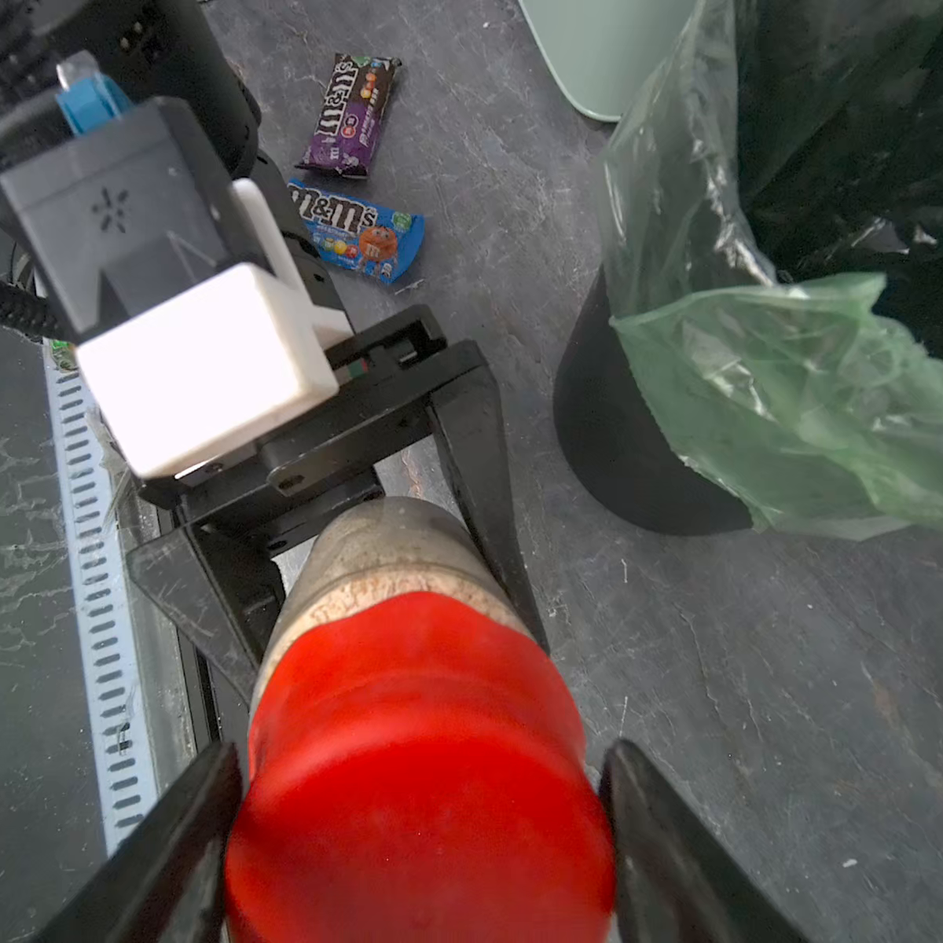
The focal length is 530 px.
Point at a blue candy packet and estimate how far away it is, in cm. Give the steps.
Location: (367, 237)
Edge pixels: (339, 267), (358, 199)
Span in pixels = √((358 − 339)² + (267 − 199)²) = 71 px
Physical span ≈ 5.5 cm
Distance = focal length × physical span ÷ span in pixels = 530 × 5.5 ÷ 71 = 41.1 cm
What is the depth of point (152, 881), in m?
0.064
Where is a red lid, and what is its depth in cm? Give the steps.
Location: (420, 823)
Edge pixels: (251, 768), (583, 768)
Span in pixels = 583 − 251 = 332 px
Physical span ≈ 5.2 cm
Distance = focal length × physical span ÷ span in pixels = 530 × 5.2 ÷ 332 = 8.3 cm
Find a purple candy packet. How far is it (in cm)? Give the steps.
Location: (341, 148)
Edge pixels: (330, 173), (366, 57)
Span in pixels = √((366 − 330)² + (173 − 57)²) = 121 px
Physical span ≈ 10.6 cm
Distance = focal length × physical span ÷ span in pixels = 530 × 10.6 ÷ 121 = 46.4 cm
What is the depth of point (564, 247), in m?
0.423
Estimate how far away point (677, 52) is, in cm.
16.3
